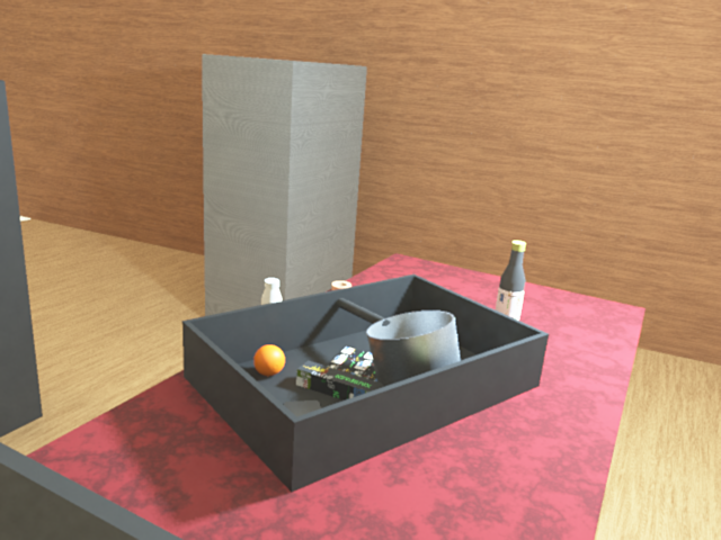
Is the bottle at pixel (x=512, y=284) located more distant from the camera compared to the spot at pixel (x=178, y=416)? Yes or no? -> Yes.
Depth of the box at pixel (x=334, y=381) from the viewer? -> I'd say 113 cm.
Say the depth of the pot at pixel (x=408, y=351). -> 107 cm, roughly.
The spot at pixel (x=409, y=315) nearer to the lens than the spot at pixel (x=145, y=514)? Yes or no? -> No.
